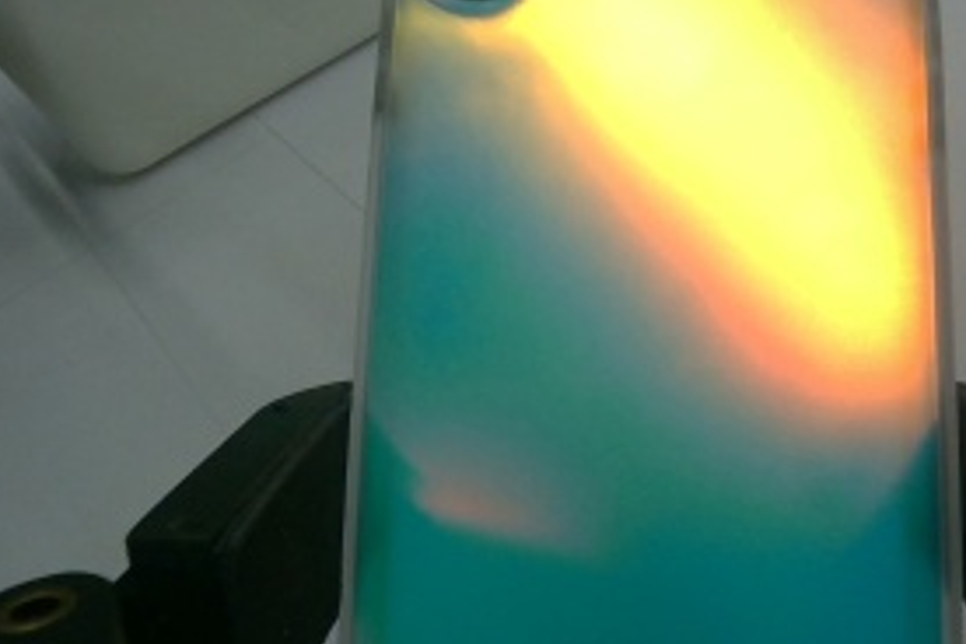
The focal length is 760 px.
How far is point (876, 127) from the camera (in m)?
0.09
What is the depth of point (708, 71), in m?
0.09
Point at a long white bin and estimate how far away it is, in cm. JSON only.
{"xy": [155, 57], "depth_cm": 30.7}
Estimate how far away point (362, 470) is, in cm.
8.2
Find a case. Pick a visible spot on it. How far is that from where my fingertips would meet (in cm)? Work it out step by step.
Where the fingertips would meet: pixel (636, 435), depth: about 11.2 cm
Case: pixel (659, 372), depth: about 8.3 cm
Forward = object depth - fingertip depth = 8.3 - 11.2 = -2.9 cm
Right of the fingertips: about 0.0 cm
Down from the fingertips: about -0.9 cm
Total distance = sqrt(forward^2 + right^2 + down^2) = sqrt((-2.9)^2 + 0.0^2 + (-0.9)^2) = 3.0 cm
